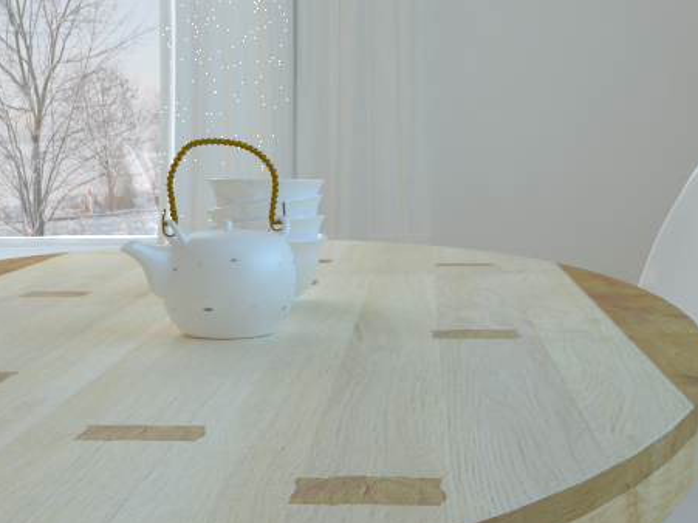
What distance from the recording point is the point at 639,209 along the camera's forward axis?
393 centimetres

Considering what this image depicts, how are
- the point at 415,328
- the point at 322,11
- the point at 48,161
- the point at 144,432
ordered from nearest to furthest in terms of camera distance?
1. the point at 144,432
2. the point at 415,328
3. the point at 322,11
4. the point at 48,161

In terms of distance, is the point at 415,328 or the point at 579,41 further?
the point at 579,41

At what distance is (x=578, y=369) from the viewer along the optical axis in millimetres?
1241

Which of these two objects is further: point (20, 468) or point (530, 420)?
point (530, 420)

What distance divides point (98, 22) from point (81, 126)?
312 millimetres

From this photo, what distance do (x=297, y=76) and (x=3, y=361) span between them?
2.63 m

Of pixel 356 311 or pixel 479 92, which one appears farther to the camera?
pixel 479 92

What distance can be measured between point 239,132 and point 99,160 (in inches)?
19.8

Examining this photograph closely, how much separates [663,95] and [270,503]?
329cm

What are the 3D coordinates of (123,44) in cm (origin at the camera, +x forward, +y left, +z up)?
(406, 67, 65)

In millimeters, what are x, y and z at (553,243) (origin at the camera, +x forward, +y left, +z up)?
(3951, -583, 50)

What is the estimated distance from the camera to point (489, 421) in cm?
102

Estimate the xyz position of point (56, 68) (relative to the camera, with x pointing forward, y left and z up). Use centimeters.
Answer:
(408, 88, 58)

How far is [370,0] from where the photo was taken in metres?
3.85

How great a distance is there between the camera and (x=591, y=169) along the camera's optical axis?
3926mm

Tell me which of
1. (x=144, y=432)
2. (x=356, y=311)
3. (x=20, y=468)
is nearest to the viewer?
(x=20, y=468)

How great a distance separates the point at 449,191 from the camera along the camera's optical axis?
3.95m

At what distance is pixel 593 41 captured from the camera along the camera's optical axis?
3892mm

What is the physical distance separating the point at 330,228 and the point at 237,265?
2.47 meters

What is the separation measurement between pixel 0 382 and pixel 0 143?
3.04 m

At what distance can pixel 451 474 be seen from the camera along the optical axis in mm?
864

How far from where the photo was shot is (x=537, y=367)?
1.25m
